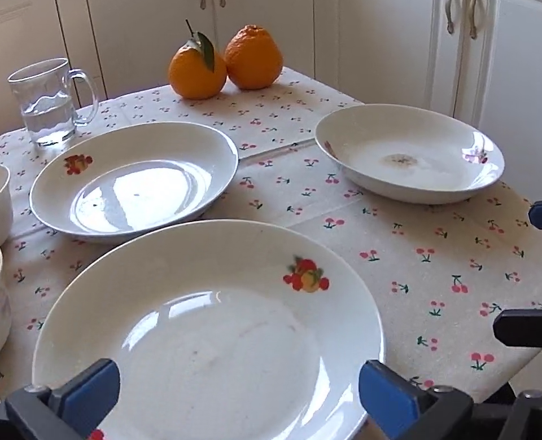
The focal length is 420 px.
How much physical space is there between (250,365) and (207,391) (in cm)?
2.8

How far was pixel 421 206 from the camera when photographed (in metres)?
0.343

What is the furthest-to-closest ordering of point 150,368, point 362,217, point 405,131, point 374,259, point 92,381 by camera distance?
point 405,131 > point 362,217 > point 374,259 > point 150,368 > point 92,381

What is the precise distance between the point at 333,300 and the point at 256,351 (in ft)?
0.172

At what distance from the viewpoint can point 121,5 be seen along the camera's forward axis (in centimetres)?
106.5

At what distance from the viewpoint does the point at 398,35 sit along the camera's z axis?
3.608 ft

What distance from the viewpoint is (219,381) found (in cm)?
21.3

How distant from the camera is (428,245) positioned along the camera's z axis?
0.988 ft

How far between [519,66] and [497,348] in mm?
850

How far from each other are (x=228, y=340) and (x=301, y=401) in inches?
2.26

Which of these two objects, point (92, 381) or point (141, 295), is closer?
point (92, 381)

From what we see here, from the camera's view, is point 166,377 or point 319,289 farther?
point 319,289

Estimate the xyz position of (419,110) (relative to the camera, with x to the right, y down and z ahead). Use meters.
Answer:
(0.166, -0.124, 0.440)

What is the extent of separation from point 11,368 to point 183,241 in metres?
0.141

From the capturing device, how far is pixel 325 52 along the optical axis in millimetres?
1433

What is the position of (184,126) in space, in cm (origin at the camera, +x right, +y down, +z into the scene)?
(-8.4, -9.4, 40.5)

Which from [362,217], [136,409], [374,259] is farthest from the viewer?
[362,217]

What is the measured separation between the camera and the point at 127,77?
3.921ft

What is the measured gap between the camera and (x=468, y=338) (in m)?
0.230

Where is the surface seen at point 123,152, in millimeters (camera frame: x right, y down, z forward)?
(-148, -71, 405)

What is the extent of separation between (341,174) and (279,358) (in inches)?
8.24

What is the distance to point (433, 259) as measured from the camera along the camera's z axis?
0.949ft
